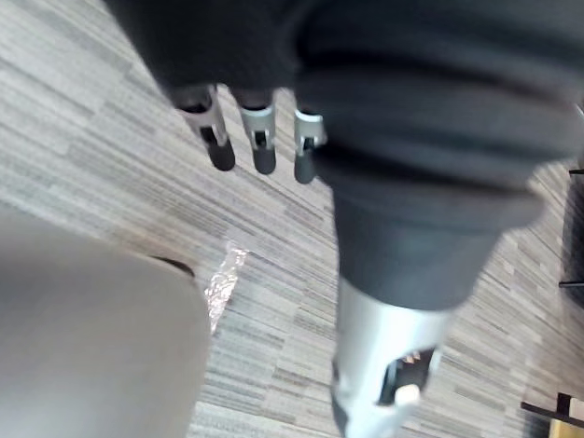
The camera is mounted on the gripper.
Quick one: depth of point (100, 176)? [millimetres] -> 546mm, roughly.
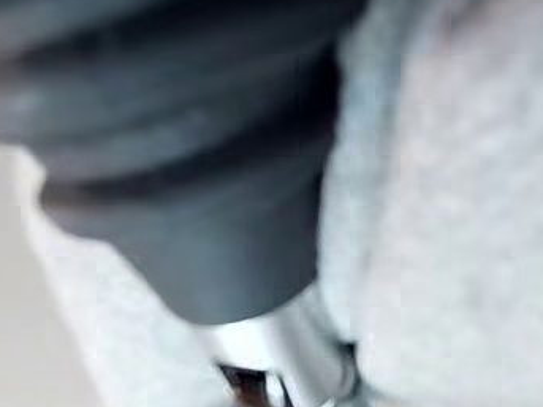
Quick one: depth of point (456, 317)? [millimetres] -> 68mm, roughly.
